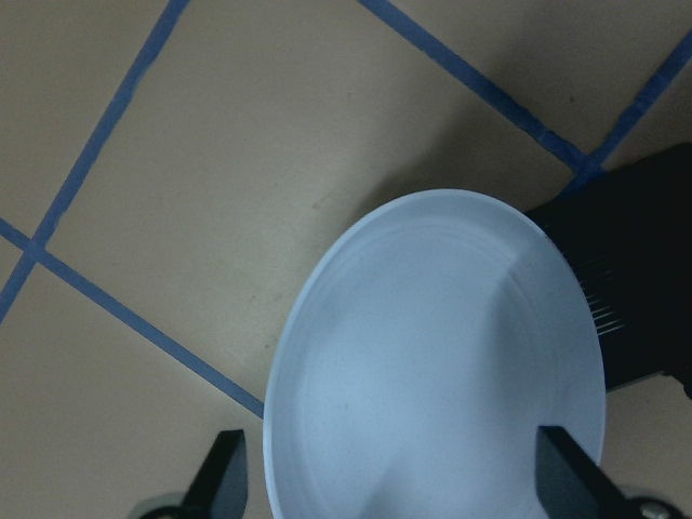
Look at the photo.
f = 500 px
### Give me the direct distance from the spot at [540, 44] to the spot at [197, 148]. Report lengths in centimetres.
Around 19.9 cm

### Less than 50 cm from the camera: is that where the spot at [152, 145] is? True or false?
True

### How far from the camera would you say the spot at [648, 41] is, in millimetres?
Around 264 mm

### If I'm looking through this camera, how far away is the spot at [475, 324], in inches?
Around 10.8 in

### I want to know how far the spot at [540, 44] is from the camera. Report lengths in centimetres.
Around 26.8 cm

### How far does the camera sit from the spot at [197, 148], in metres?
Around 0.293 m

